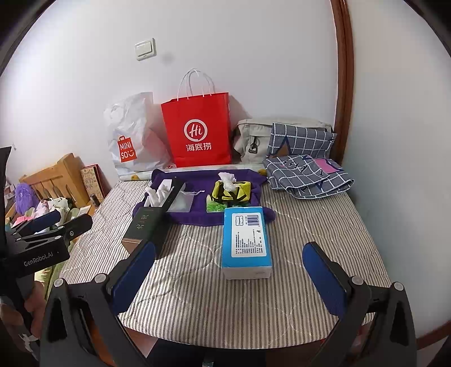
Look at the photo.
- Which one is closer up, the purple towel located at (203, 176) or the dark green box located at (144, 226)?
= dark green box
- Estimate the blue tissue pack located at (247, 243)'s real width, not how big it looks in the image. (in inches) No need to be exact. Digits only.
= 4
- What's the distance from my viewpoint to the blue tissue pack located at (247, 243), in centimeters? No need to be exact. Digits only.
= 32
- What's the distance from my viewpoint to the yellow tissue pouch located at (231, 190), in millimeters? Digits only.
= 451
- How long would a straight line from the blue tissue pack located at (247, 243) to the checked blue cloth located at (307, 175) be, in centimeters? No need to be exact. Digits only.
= 32
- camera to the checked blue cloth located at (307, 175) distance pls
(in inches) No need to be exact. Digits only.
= 20
